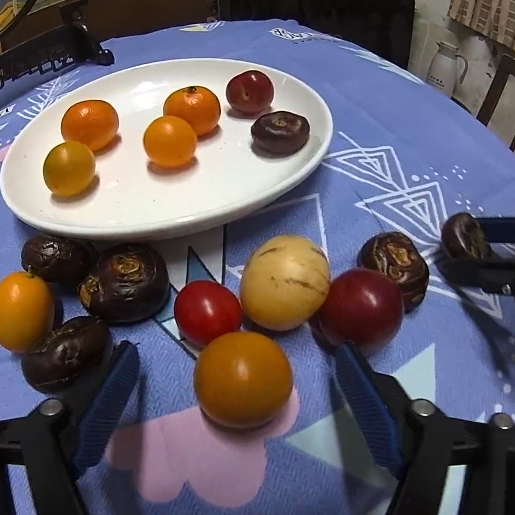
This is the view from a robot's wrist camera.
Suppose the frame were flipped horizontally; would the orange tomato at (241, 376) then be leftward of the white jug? No
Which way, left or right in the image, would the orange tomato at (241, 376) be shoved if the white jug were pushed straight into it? Left
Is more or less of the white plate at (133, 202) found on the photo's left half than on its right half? More
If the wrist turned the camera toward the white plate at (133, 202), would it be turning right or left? Left
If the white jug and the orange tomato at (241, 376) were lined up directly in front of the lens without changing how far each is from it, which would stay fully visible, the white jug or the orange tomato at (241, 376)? The orange tomato
